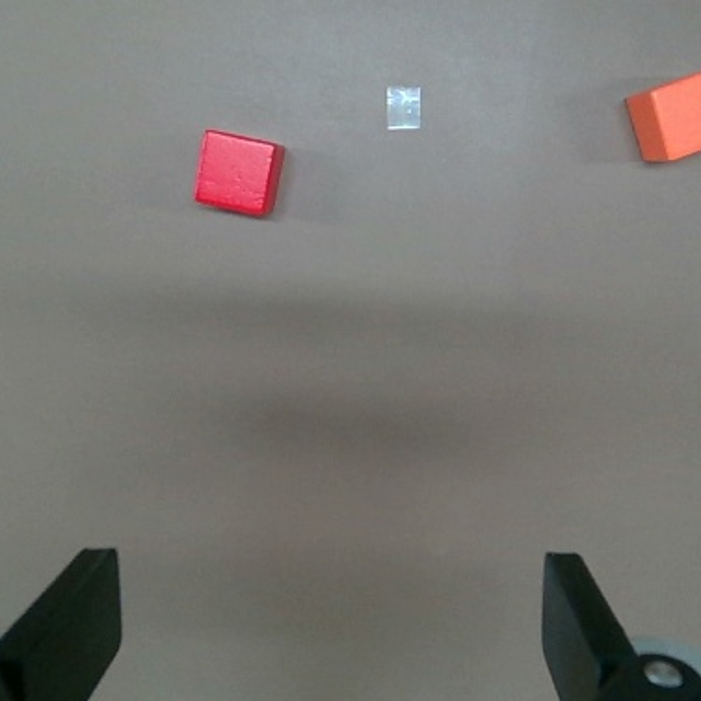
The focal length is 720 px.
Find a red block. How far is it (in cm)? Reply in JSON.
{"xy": [238, 168], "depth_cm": 49.5}
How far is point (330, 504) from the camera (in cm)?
56.7
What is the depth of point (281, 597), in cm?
58.1
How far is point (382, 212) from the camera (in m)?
0.531
